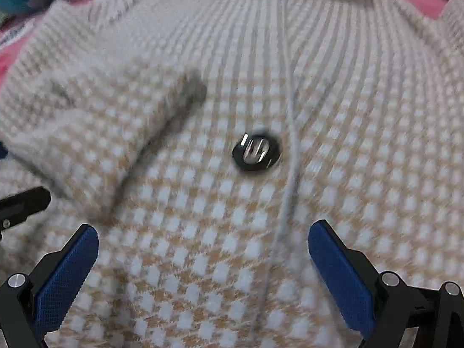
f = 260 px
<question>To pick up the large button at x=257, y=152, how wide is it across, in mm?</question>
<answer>Roughly 25 mm</answer>
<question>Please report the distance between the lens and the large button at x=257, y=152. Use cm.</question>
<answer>Roughly 13.2 cm</answer>
